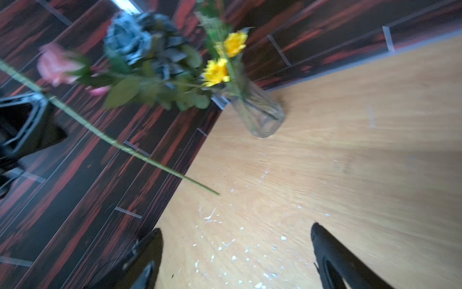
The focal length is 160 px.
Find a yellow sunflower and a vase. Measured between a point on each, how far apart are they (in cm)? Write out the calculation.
Yellow sunflower: at (215, 74), depth ≈ 36.2 cm
Vase: at (260, 111), depth ≈ 41.8 cm
Offset in the image plane ≈ 12.9 cm
Depth offset = 41.8 − 36.2 = 5.6 cm
Distance = √(offset in the image plane² + depth offset²) = √(12.9² + 5.6²) = 14.1 cm
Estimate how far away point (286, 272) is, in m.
0.250
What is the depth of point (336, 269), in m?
0.072
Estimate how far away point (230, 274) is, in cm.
31.3
